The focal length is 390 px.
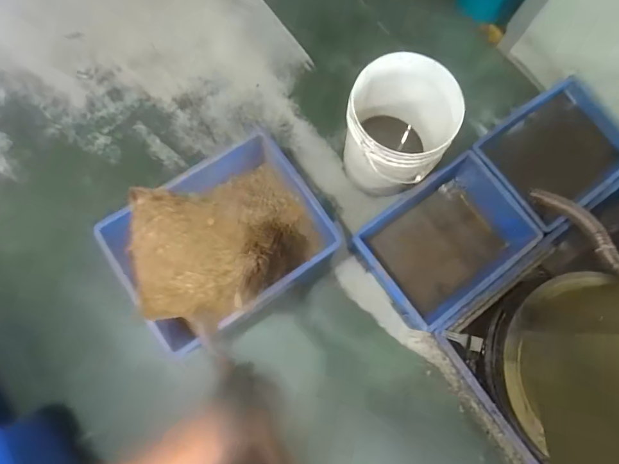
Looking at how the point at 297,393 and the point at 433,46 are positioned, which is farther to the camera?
the point at 433,46

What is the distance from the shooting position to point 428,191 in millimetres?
1215

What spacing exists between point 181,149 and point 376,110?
0.69 metres

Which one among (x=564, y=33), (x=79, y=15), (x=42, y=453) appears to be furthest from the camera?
(x=79, y=15)

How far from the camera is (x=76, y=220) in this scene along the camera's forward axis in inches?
54.93

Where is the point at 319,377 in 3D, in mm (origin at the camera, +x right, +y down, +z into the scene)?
(32, 452, 1213)

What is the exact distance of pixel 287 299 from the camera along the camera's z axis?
1.23 m

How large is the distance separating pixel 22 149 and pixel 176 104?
1.744 feet

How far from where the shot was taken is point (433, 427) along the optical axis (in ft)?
3.76

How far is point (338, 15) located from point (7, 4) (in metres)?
1.43

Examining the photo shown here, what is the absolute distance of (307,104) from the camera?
1403 millimetres

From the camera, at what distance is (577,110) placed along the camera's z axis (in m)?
1.32

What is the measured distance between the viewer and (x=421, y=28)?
1481 millimetres

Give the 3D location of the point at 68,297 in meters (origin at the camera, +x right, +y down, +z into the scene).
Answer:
(-0.844, 0.229, 1.418)

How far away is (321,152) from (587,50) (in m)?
0.94

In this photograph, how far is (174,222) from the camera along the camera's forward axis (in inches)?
25.52

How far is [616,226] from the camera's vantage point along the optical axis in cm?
123.0

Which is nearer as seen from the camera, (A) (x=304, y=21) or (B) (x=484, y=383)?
(B) (x=484, y=383)

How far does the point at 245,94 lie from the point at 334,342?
3.035ft

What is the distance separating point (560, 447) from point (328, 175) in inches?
39.28

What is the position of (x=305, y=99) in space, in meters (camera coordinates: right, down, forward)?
(-0.011, -0.476, 1.403)

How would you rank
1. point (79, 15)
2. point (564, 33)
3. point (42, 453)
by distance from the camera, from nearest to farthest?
1. point (42, 453)
2. point (564, 33)
3. point (79, 15)
